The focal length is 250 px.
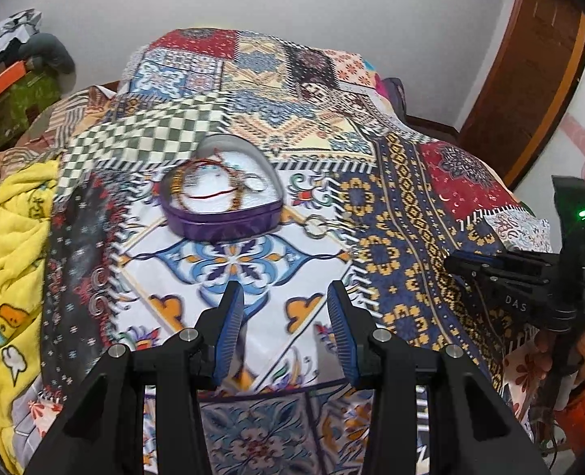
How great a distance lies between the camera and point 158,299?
0.149 m

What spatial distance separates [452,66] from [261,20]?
56.46 inches

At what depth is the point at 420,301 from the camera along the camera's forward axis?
0.188m

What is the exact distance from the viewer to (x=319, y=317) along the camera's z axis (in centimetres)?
16.8

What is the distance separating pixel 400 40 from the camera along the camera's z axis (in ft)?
3.664

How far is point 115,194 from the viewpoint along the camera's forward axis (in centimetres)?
19.4

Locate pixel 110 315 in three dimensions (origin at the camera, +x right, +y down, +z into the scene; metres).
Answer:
(-0.137, 0.061, 0.145)

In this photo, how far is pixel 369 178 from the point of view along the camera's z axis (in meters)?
0.259

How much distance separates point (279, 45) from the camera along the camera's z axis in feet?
1.906

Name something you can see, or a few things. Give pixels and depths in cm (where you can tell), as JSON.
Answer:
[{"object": "wooden door", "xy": [529, 86]}, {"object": "purple heart-shaped tin", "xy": [225, 224], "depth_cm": 17.5}, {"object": "silver ring", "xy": [316, 226]}, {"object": "yellow blanket", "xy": [14, 248]}]

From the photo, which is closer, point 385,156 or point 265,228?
point 265,228

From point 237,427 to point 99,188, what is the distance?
9.17 inches

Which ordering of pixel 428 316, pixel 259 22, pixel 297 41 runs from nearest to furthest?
pixel 428 316, pixel 259 22, pixel 297 41

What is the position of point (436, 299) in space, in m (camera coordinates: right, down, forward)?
(0.132, 0.058, 0.196)

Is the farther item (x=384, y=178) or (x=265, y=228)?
(x=384, y=178)

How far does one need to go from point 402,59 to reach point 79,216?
1855mm

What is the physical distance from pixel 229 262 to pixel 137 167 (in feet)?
0.479

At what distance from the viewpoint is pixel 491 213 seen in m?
0.235
